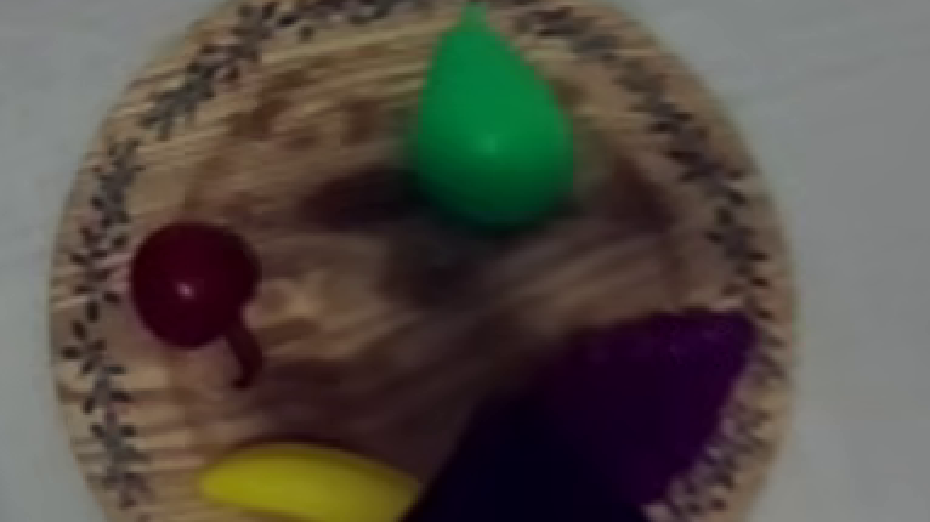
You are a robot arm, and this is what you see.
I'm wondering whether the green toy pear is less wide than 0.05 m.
no

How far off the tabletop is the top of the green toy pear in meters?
0.046 m

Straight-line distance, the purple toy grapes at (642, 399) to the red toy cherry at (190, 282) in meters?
0.170 m

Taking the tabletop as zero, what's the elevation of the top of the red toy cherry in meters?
0.040 m

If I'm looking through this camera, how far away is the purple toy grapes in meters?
0.341 m

